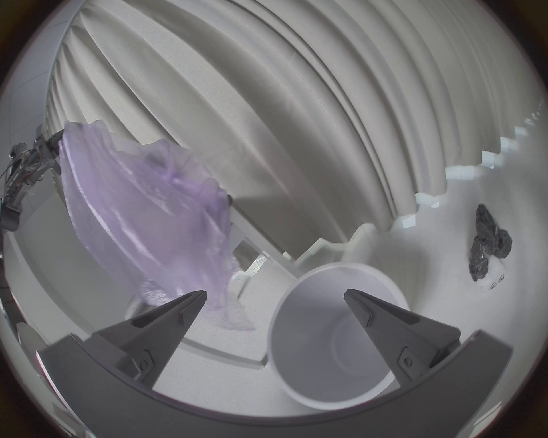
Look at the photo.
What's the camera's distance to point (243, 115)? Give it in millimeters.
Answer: About 336mm.
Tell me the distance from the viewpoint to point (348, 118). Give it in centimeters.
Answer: I'd say 28.1cm.
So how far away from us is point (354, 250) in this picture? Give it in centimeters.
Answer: Depth: 51.2cm.
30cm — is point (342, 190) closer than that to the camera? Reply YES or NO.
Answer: NO
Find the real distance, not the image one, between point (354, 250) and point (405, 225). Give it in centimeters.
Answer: Just about 21.3cm.
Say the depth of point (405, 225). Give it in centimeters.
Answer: I'd estimate 41.3cm.
